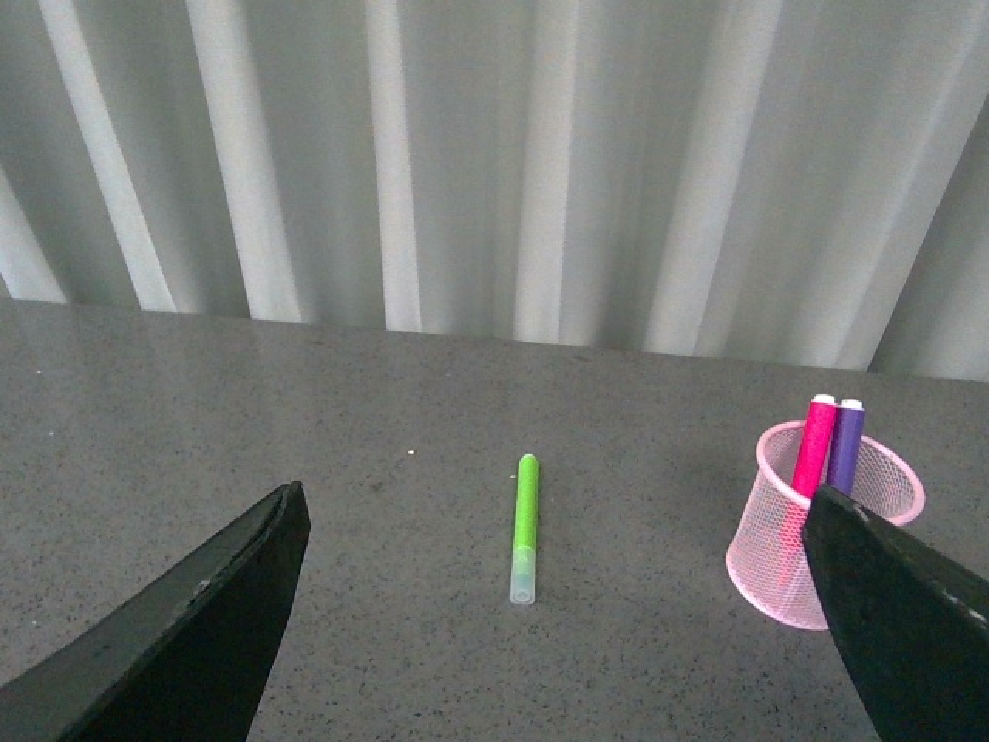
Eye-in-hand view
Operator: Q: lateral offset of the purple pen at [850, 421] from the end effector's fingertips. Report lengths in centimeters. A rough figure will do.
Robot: right: 20 centimeters
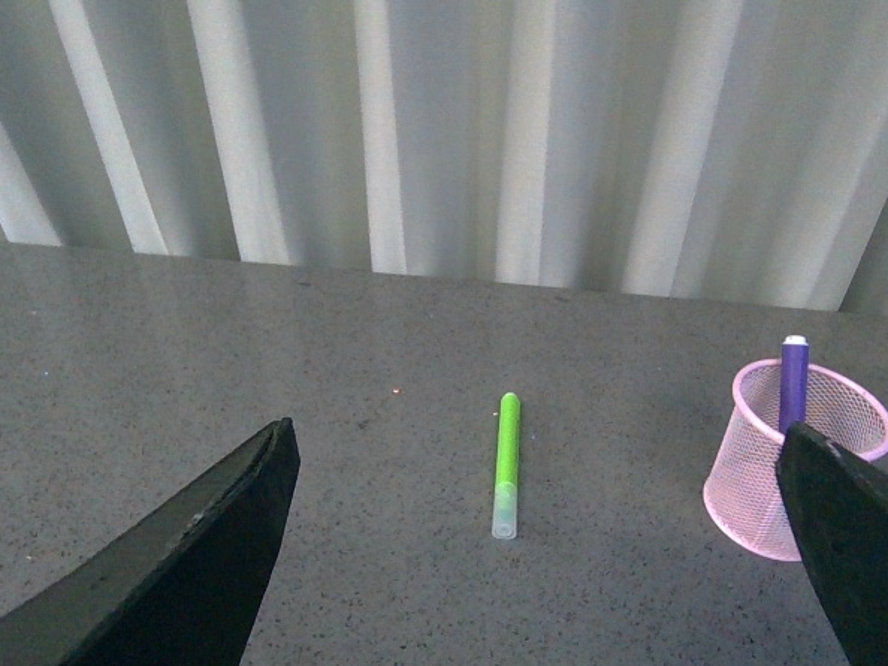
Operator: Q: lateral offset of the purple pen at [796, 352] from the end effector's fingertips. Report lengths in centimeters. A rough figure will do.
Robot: right: 19 centimeters
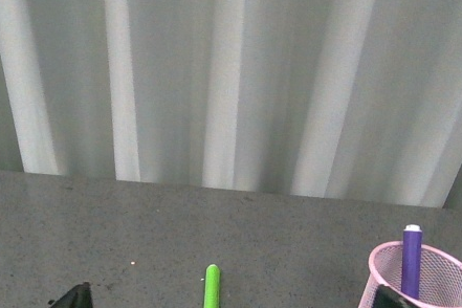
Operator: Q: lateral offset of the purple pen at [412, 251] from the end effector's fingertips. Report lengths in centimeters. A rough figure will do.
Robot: right: 19 centimeters
